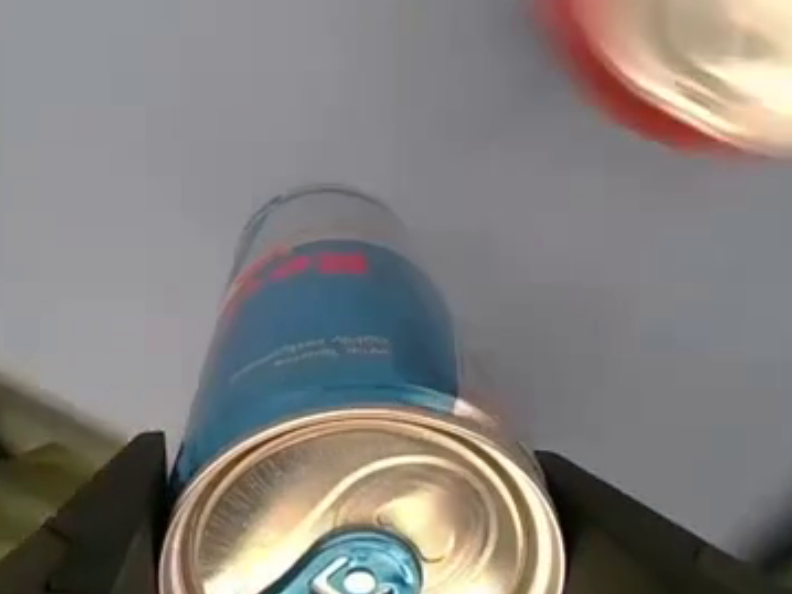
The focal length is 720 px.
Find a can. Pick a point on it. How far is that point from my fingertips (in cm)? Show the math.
Where the fingertips would meet: at (366, 489), depth ≈ 10.9 cm
Can: at (362, 564), depth ≈ 9.1 cm
Ahead = object depth - fingertip depth = 9.1 - 10.9 = -1.8 cm
Right of the fingertips ≈ -0.2 cm
Down from the fingertips ≈ 0.7 cm
Distance = √(ahead² + right² + down²) = √((-1.8)² + (-0.2)² + 0.7²) = 1.9 cm
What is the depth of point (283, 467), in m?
0.088
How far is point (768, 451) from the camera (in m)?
0.256
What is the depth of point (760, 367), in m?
0.242
